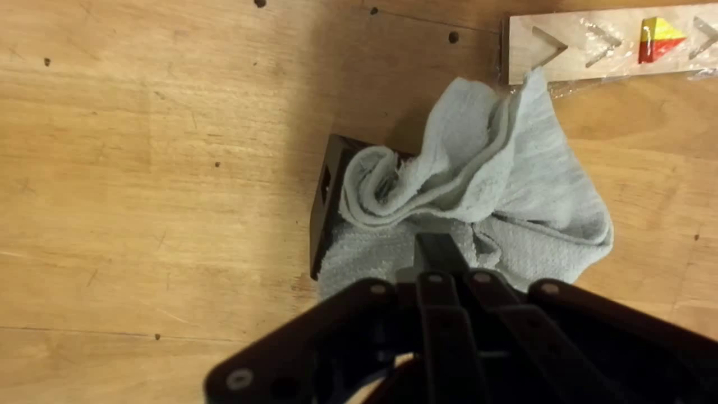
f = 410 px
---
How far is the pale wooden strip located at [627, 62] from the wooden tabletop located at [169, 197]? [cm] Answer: 40.5 cm.
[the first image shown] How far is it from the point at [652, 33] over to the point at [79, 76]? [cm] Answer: 45.7 cm.
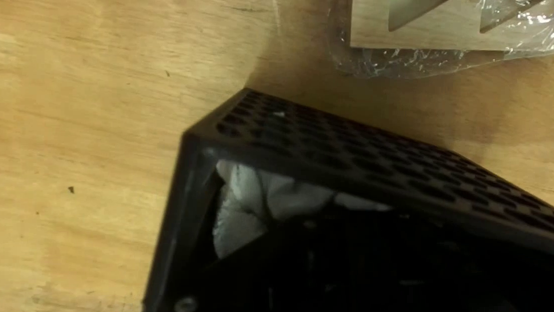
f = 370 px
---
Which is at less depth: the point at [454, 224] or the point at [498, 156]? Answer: The point at [454, 224].
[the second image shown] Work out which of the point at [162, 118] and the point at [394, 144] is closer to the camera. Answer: The point at [394, 144].
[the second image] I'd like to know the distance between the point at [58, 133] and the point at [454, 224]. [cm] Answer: 22.0 cm.
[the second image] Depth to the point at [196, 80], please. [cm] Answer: 21.4 cm.
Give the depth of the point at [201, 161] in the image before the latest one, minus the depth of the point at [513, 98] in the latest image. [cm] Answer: 13.3 cm.
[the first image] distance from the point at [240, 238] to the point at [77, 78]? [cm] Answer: 17.6 cm.
